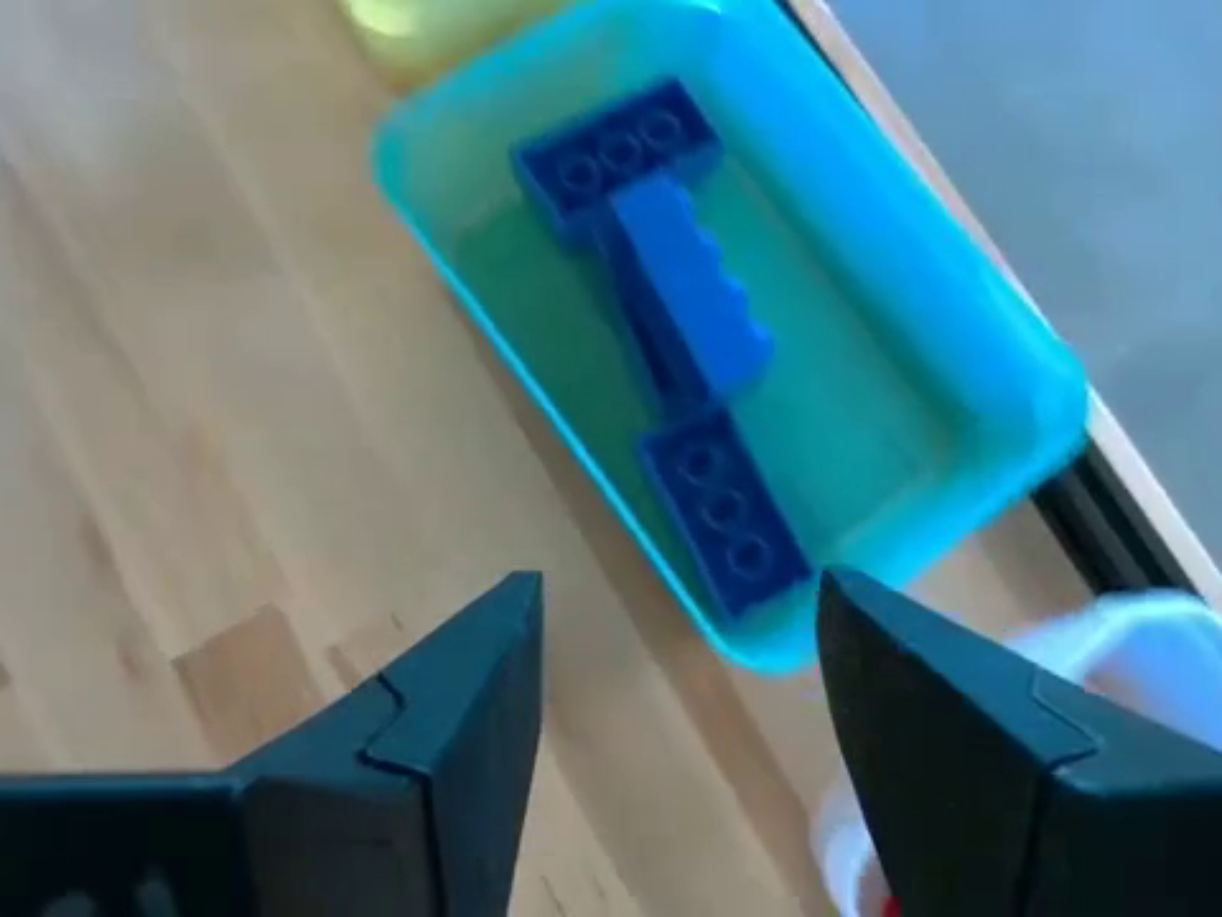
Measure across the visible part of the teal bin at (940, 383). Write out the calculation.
True size ≈ 13.8 cm
Edges: (553, 421), (908, 160)
Apparent size = sqrt((908 - 553)^2 + (421 - 160)^2) = 441 px
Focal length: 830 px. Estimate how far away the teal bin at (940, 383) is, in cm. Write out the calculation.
Depth = focal length * true size / apparent size = 830 * 13.8 / 441 = 26.0 cm
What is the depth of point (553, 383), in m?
0.289
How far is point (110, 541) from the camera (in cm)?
27.0
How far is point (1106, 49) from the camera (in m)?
1.339
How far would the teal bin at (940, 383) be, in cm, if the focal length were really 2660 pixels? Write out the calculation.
Depth = focal length * true size / apparent size = 2660 * 13.8 / 441 = 83.2 cm
